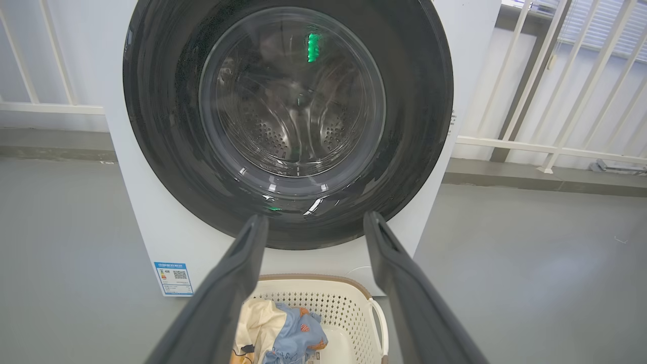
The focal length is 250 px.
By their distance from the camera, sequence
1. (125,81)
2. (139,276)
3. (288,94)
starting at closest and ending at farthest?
(125,81), (288,94), (139,276)

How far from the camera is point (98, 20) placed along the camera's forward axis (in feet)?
1.032

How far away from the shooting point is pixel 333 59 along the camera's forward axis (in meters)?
0.386

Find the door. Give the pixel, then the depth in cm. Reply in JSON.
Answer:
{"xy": [419, 101], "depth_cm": 35.8}

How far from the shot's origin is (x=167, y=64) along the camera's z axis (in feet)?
1.100

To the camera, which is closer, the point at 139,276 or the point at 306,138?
the point at 306,138

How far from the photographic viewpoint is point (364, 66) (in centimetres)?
38.1

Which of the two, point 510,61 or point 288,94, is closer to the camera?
point 288,94

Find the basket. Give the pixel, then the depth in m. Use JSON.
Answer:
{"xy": [323, 298], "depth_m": 0.534}

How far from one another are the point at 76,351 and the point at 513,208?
1.458m

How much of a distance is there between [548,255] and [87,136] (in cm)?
196.3

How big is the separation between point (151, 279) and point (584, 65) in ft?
6.017

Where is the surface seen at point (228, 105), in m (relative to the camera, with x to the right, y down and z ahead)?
(-0.153, -0.119, 0.411)

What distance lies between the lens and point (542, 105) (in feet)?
3.834

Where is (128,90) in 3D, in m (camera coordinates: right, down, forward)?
(-0.262, -0.120, 0.334)

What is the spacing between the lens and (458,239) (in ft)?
2.885

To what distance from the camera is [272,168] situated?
47.9 centimetres

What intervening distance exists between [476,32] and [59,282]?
0.999m

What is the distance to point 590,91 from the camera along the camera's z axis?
42.60 inches
